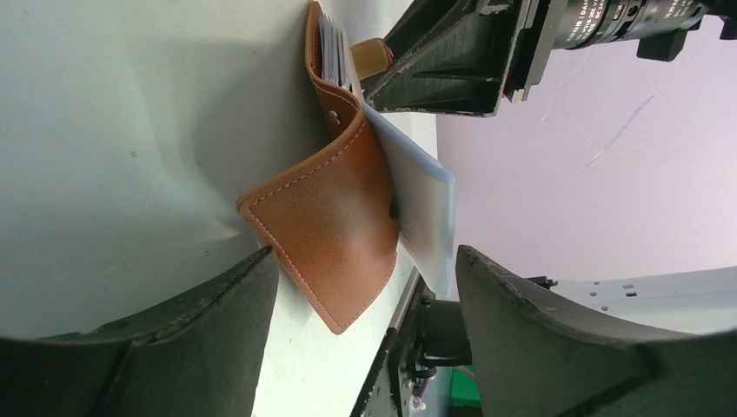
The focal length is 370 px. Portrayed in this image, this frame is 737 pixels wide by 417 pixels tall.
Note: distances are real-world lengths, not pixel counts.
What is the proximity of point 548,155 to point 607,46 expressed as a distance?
0.564ft

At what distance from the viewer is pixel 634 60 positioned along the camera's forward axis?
20.75 inches

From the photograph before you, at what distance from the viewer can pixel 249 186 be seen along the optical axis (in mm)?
147

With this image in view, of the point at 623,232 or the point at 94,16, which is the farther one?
the point at 623,232

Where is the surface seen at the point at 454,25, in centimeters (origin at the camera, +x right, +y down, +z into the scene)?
(4.3, -9.6, 19.3)

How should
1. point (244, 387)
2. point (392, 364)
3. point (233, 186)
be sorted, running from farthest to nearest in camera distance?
point (392, 364) → point (233, 186) → point (244, 387)

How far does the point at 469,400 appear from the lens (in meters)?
0.729

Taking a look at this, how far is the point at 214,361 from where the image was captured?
0.088 meters

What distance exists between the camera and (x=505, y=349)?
9.6cm

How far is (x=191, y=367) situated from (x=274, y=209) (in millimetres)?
63

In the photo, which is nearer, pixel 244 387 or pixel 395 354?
pixel 244 387

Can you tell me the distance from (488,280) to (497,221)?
0.605 meters

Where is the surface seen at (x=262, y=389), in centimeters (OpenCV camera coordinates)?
(-4.6, 7.6, 15.6)

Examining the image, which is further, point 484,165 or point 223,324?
point 484,165

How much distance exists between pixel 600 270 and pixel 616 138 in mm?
234

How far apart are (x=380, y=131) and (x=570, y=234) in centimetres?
60.5

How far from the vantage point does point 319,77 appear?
6.63 inches

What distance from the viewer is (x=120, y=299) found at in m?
0.096

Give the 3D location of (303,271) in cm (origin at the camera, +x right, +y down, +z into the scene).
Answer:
(-2.7, 2.5, 14.9)

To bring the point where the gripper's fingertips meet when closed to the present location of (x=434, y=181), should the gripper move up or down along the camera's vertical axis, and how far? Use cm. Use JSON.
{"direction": "up", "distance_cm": 2.8}

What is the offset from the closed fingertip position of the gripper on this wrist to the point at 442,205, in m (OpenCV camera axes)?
(0.028, -0.019, -0.014)

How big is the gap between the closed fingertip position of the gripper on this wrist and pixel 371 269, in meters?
0.032

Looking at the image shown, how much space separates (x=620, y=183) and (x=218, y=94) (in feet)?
2.124

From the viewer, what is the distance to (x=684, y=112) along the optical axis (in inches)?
20.92

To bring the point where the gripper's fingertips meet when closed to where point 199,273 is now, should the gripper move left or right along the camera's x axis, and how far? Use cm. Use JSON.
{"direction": "left", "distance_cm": 5.5}

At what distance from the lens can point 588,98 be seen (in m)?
0.562

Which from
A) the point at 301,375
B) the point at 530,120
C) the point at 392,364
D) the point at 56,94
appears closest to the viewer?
the point at 56,94
